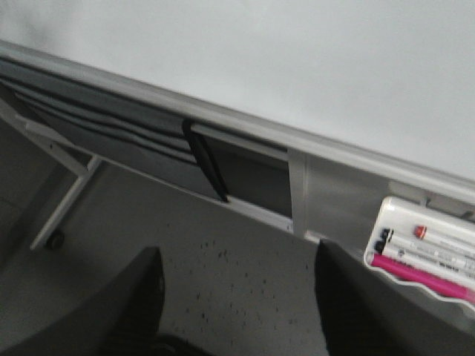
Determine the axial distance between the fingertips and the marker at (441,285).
Approximately 201 mm.
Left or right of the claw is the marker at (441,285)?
Right.
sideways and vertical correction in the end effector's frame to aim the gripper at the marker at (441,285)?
Right 203 mm and down 167 mm.
